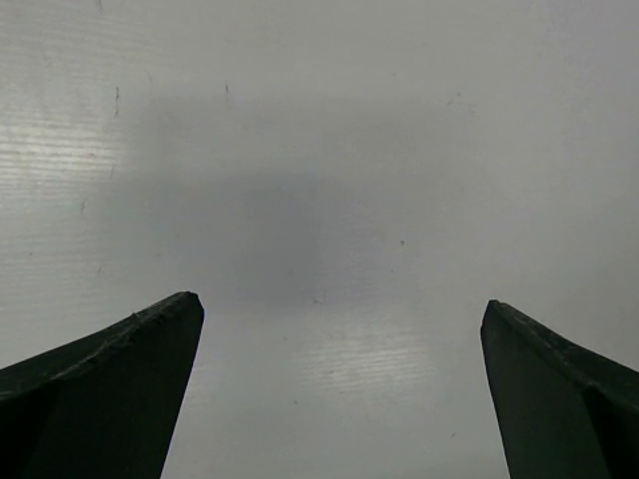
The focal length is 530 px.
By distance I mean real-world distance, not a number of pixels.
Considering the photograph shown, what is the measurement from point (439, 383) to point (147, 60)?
1.040 feet

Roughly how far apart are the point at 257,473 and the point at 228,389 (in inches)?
2.83

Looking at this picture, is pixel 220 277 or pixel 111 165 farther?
pixel 220 277

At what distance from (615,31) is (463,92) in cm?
15.7

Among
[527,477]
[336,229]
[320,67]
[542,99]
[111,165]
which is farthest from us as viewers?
[542,99]

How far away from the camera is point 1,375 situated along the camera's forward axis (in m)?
0.092

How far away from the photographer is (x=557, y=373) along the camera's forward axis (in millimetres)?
88

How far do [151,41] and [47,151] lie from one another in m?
0.086

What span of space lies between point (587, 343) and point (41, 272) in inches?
17.48

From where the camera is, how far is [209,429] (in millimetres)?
366

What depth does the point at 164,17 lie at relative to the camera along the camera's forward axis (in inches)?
12.39

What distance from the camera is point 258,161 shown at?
1.133 feet

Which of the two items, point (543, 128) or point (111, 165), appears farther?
point (543, 128)

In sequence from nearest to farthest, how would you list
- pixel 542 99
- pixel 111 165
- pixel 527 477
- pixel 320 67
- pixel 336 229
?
pixel 527 477
pixel 111 165
pixel 320 67
pixel 336 229
pixel 542 99

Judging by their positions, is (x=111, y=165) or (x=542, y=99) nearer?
(x=111, y=165)

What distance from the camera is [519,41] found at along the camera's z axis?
39.0 centimetres

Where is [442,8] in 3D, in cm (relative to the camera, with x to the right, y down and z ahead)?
(8.7, -16.4, 36.6)

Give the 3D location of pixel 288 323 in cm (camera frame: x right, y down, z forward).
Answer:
(-2.1, 6.0, 37.0)

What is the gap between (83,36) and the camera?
304mm

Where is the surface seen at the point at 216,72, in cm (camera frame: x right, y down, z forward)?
(-6.3, -10.3, 32.8)

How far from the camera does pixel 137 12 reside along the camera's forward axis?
12.21 inches

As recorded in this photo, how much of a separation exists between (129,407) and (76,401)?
2.1 centimetres

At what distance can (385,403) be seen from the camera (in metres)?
0.407
